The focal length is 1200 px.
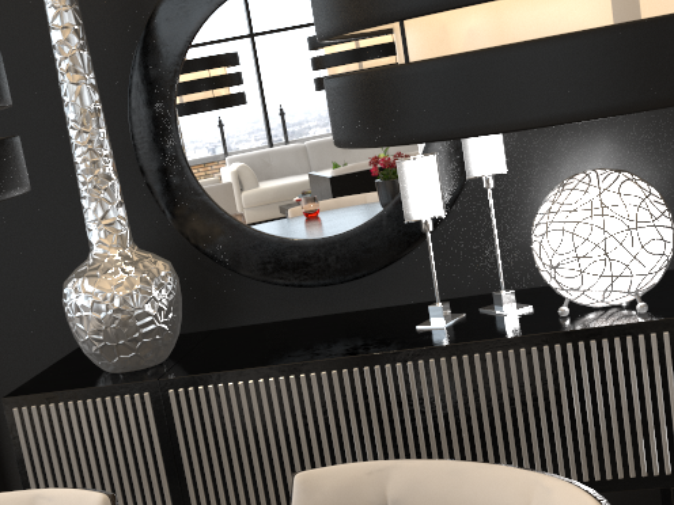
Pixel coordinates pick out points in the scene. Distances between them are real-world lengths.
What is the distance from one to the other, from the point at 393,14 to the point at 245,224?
2.77m

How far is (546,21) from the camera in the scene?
981 millimetres

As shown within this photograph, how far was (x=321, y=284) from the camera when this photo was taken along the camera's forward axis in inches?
146

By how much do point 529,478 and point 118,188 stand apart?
71.4 inches

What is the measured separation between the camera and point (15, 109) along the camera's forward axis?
150 inches

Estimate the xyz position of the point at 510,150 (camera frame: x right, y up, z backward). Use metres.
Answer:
(0.50, 0.29, -3.58)

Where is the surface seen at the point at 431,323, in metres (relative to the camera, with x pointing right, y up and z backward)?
(0.26, -0.20, -3.34)

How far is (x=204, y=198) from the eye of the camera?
3724 mm

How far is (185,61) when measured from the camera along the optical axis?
12.0 feet

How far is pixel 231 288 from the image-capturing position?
12.4 ft

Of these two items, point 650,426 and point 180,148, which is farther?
point 180,148

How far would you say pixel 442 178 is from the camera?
3.60 metres

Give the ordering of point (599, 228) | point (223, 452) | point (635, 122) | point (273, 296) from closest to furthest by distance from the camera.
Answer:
point (599, 228) < point (223, 452) < point (635, 122) < point (273, 296)

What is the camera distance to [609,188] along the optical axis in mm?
3055

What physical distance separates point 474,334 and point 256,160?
3.10 feet

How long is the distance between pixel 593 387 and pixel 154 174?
1507 millimetres

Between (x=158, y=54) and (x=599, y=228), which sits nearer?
(x=599, y=228)

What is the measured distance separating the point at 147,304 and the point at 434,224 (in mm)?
898

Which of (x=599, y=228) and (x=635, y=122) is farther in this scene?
(x=635, y=122)

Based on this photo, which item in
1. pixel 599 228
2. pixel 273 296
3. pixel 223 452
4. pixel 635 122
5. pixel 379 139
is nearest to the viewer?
pixel 379 139

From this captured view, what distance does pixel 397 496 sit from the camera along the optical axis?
2.09 meters

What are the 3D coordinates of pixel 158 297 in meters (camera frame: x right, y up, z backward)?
(-0.50, -0.13, -3.34)

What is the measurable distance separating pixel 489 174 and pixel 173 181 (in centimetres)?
101
